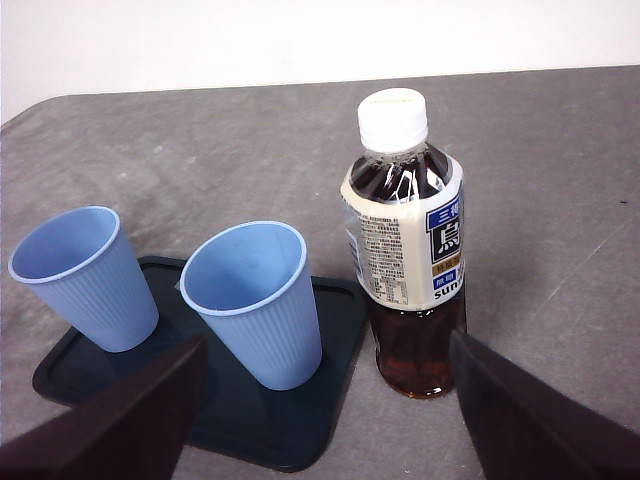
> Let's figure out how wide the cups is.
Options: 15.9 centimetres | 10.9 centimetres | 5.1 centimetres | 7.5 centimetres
7.5 centimetres
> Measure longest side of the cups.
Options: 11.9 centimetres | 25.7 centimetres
11.9 centimetres
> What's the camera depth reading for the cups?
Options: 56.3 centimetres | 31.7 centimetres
31.7 centimetres
